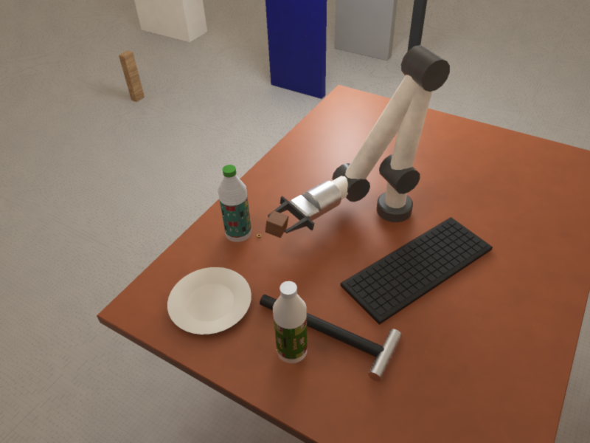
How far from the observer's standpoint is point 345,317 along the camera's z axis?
108.2 centimetres

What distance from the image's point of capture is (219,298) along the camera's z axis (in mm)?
1124

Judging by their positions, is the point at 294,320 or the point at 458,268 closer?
the point at 294,320

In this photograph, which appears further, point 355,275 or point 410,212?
point 410,212

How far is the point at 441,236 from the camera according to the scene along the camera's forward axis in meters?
1.224

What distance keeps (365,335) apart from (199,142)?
1.969m

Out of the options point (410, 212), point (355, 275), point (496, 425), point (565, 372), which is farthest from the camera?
point (410, 212)

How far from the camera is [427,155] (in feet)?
4.881

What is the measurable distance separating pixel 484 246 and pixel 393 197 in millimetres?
242

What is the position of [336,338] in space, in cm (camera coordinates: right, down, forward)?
(8.5, 23.8, 103.1)

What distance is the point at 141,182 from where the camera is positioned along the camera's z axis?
253.5cm

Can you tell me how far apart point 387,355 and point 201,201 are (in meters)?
1.601

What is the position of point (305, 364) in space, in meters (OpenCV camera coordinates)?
(0.021, 0.283, 1.005)

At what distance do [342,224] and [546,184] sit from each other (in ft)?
1.905

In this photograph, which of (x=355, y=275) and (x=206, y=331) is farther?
(x=355, y=275)

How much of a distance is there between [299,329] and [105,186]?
1885 mm

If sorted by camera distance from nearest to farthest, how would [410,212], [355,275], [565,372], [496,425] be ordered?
1. [496,425]
2. [565,372]
3. [355,275]
4. [410,212]

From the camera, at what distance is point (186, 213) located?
2360 millimetres

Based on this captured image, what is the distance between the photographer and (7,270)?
2135 mm

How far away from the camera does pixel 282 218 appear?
1143mm

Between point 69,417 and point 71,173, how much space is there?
136.2 cm

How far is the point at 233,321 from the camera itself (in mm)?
1067

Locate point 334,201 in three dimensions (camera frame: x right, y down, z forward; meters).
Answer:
(0.095, -0.047, 1.217)
